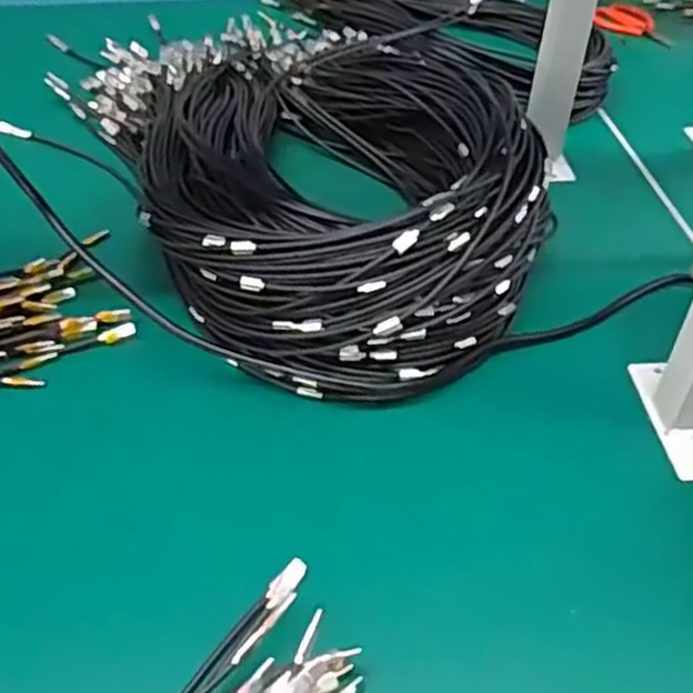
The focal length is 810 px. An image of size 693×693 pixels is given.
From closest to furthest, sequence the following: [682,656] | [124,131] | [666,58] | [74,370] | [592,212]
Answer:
[682,656], [74,370], [592,212], [124,131], [666,58]

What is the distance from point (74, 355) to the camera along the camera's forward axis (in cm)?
56.7

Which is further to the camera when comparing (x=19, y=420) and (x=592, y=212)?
(x=592, y=212)

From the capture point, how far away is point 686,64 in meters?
0.992

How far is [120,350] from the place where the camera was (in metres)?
0.572

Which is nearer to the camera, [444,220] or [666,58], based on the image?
[444,220]

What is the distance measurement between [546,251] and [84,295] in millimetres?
387

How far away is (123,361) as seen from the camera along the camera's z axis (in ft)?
1.870

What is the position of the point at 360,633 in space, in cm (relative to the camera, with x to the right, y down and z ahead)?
(0.7, 15.0, 42.6)

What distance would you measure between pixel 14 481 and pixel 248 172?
0.859 feet

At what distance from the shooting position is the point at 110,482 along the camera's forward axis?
0.542 meters

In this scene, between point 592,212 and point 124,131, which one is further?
point 124,131

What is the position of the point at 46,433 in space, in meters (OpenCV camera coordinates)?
(-0.197, 0.057, 0.536)

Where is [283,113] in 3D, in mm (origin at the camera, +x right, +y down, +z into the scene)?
(-62, -232, 801)

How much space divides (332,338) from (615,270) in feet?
0.995

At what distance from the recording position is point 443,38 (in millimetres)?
831

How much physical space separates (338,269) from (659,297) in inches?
10.29

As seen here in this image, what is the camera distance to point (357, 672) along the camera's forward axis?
1.324 feet

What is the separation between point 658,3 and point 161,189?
81.8cm

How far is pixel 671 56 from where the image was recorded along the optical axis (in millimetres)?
997

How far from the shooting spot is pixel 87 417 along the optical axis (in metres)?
0.550

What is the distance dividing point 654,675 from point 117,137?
661mm

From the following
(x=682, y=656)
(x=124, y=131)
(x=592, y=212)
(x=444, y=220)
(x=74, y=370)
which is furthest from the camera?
(x=124, y=131)
